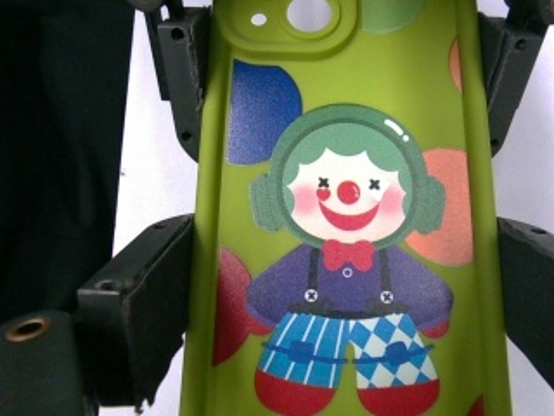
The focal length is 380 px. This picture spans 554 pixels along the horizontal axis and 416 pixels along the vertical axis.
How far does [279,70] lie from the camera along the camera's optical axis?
9.2 centimetres

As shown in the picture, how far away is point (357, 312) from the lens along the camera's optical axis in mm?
78

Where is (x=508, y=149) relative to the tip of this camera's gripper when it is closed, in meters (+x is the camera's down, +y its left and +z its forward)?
(-0.035, -0.096, 0.064)

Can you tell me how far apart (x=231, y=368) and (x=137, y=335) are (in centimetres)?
2.4

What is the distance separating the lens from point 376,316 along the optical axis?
78 mm

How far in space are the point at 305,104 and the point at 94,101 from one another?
19.4cm

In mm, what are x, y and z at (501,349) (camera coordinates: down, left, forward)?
(29, -46, 74)

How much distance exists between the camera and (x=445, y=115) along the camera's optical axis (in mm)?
86

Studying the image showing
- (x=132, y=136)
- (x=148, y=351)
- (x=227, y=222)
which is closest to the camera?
(x=148, y=351)

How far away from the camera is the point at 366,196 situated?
0.083 m

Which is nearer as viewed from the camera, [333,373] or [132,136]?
[333,373]

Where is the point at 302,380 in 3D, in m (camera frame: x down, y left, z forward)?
(0.035, -0.005, 0.076)

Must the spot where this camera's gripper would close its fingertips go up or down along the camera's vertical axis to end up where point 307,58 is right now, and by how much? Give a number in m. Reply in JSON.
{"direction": "up", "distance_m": 0.043}

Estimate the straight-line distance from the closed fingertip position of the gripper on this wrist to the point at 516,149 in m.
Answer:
0.123

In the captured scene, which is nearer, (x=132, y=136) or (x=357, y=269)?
(x=357, y=269)

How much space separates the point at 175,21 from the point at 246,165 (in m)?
0.039

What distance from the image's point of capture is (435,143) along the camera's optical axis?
85mm

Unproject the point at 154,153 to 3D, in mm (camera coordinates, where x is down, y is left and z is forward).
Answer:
(-24, 54, 172)

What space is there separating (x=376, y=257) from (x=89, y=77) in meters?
0.230

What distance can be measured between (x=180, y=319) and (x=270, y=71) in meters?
0.061

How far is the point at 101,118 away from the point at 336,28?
18.9 cm

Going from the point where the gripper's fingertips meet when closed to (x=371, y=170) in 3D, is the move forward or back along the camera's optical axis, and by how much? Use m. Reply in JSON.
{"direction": "back", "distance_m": 0.027}

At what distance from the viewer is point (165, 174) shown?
170mm

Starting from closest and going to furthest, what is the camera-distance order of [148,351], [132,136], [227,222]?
[148,351] → [227,222] → [132,136]

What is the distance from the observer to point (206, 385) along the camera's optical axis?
0.078 meters

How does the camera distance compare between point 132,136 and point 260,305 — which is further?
point 132,136

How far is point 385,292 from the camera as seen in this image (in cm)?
7.9
